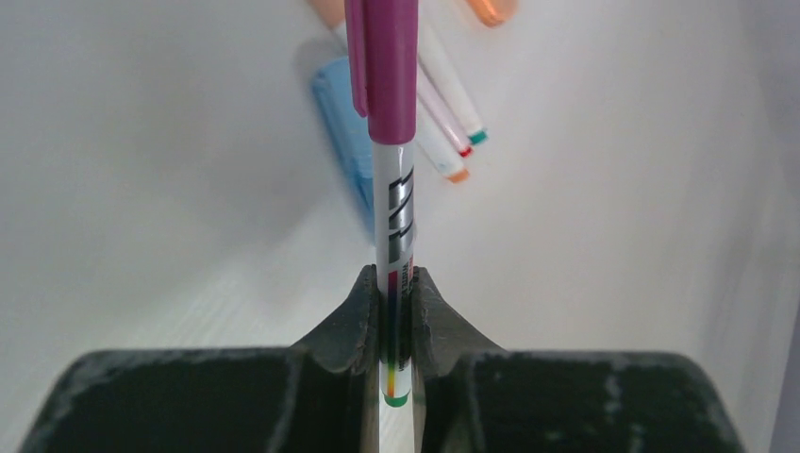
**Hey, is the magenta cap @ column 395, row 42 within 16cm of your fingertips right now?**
Yes.

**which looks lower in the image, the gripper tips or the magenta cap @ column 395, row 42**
In the image, the gripper tips appear lower than the magenta cap @ column 395, row 42.

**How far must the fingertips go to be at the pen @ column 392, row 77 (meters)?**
The gap is 0.083m.

